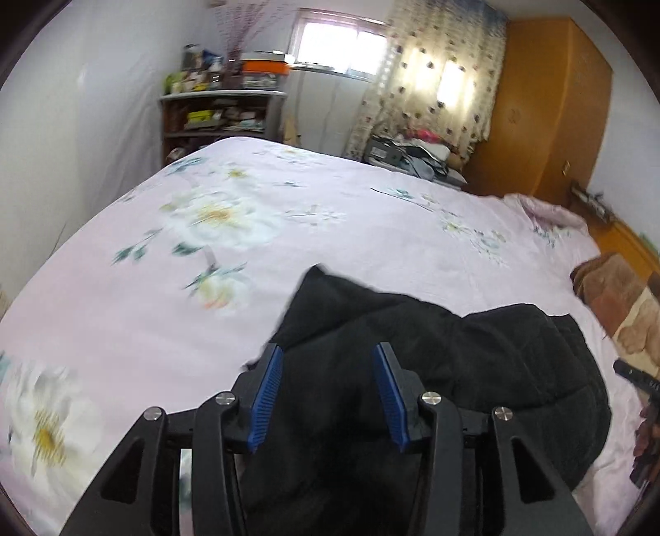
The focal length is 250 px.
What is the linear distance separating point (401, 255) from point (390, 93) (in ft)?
4.70

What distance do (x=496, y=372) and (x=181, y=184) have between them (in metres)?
0.54

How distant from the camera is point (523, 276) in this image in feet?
1.66

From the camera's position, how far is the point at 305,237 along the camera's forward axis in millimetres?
393

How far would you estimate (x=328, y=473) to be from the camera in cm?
11.4

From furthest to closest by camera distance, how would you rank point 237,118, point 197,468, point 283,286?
point 237,118 > point 283,286 > point 197,468

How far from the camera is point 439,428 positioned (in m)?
0.06

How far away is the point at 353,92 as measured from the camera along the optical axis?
131.3cm

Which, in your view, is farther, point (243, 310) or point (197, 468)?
point (243, 310)

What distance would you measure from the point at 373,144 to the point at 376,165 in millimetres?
158

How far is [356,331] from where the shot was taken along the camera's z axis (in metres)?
0.17

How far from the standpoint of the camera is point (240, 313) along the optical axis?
0.840ft

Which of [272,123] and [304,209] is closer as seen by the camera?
[304,209]

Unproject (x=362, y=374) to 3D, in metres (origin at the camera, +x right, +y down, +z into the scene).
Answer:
(0.022, 0.055, 0.145)

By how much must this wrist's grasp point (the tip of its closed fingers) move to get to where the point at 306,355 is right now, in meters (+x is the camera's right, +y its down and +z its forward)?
(-0.013, 0.011, 0.027)

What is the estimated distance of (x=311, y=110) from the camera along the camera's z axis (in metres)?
1.41

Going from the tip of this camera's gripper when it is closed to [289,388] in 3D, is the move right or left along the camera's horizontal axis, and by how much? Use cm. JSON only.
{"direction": "left", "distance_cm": 2.2}

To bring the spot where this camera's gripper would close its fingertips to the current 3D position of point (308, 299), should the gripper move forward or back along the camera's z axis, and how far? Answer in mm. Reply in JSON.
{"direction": "forward", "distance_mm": 58}

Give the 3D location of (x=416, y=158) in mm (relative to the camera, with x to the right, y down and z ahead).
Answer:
(537, -745, 1319)

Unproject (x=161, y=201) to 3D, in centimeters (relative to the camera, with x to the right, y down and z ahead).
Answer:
(-27.6, -13.8, 34.3)

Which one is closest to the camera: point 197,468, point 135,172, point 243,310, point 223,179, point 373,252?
point 197,468

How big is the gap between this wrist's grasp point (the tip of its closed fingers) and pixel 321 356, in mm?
28

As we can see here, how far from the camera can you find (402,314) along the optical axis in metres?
0.18

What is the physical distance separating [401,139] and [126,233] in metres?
1.58

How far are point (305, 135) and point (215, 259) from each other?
158.5cm

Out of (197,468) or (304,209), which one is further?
(304,209)

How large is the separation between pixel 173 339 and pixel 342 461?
18.3cm
